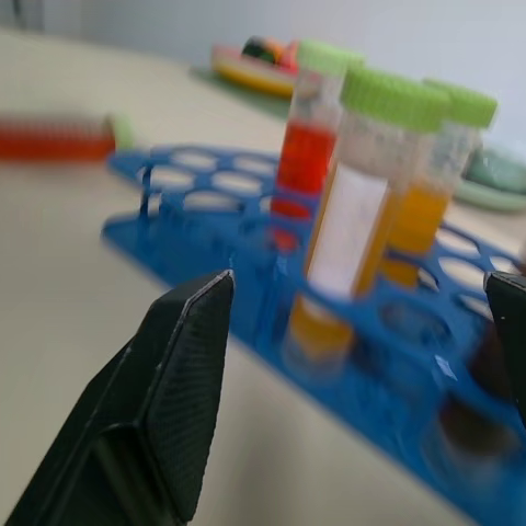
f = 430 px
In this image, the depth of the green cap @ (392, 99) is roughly 5 inches.
